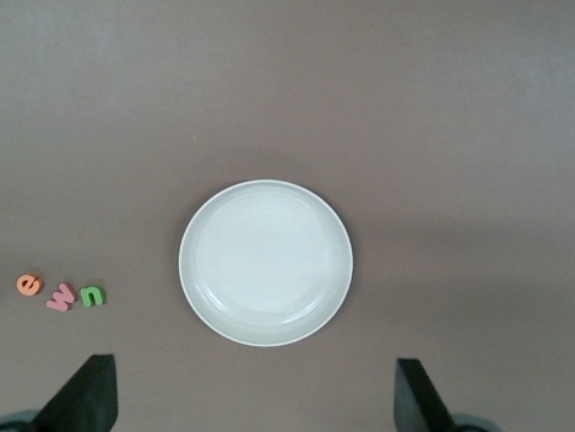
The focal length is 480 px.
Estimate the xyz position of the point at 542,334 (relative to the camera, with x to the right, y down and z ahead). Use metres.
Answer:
(0.318, 0.147, 0.591)

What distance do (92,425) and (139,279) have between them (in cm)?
46.0

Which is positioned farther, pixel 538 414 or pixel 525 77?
pixel 538 414

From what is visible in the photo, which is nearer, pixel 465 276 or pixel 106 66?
pixel 106 66

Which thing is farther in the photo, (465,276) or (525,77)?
(465,276)

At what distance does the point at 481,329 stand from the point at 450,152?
22.4cm

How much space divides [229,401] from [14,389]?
27.3 cm

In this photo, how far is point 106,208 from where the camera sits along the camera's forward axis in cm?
55.9

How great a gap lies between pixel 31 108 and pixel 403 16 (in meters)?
0.434

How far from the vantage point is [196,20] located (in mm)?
516

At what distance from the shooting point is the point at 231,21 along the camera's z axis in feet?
1.696

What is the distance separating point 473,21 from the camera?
0.517m

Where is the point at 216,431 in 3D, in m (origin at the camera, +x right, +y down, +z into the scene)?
(-0.091, 0.276, 0.618)

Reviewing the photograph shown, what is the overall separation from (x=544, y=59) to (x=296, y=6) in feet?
0.946

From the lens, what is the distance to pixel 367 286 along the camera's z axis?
0.578 meters

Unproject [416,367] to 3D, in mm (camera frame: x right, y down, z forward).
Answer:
(38, 45, 141)

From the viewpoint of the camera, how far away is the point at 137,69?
1.729ft

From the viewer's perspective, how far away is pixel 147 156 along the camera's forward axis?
21.53 inches

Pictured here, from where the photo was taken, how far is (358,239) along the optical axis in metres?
0.567

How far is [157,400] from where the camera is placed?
0.610 metres

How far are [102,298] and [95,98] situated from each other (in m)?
0.237
